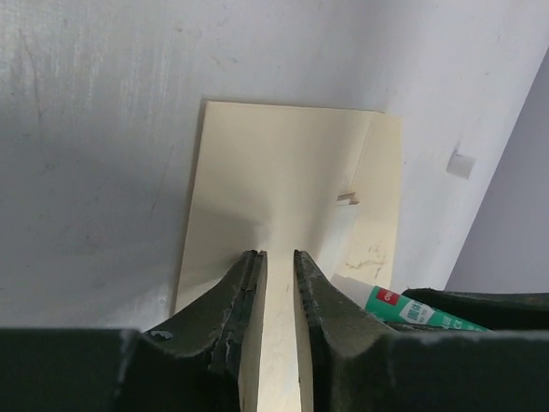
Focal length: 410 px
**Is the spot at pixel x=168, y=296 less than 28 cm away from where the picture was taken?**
Yes

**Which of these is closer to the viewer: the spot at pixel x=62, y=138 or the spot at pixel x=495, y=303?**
The spot at pixel x=62, y=138

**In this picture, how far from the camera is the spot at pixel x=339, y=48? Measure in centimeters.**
15.1 cm

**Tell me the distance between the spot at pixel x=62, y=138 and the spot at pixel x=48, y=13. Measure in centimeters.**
2.4 cm

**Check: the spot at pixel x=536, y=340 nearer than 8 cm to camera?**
Yes

